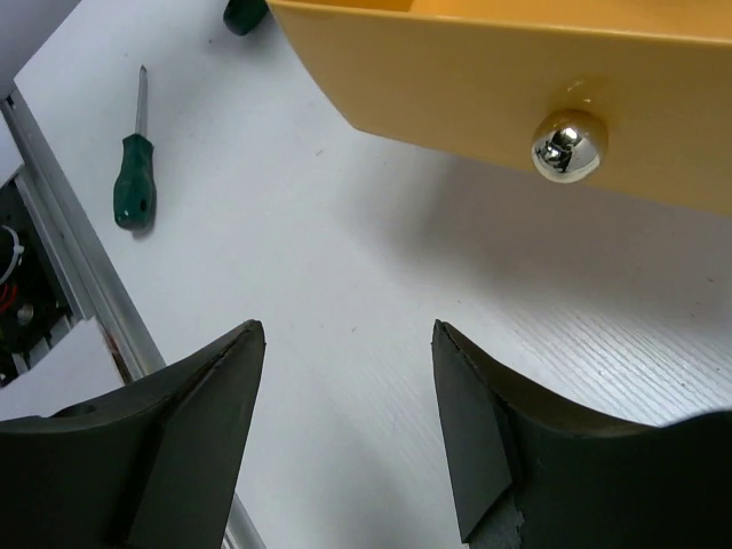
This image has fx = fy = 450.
Q: Is the pulled-out drawer at (515, 69) or the spot at pixel (137, 193) the nearer one?
A: the pulled-out drawer at (515, 69)
Q: I'm trying to tell which is farther from the camera, the spot at pixel (378, 55) or the spot at pixel (694, 30).
A: the spot at pixel (694, 30)
Q: Which of these two is further from the camera: the spot at pixel (705, 284), the spot at pixel (140, 456)?
A: the spot at pixel (705, 284)
Q: Work out whether the spot at pixel (525, 471) or the spot at pixel (646, 394) is the more distant one.
A: the spot at pixel (646, 394)
Q: Give an estimate of the distance between the pulled-out drawer at (515, 69) and the spot at pixel (525, 471).
A: approx. 114 mm
Q: What's the 3D distance the spot at pixel (705, 284) to the spot at pixel (378, 55)?
A: approx. 207 mm
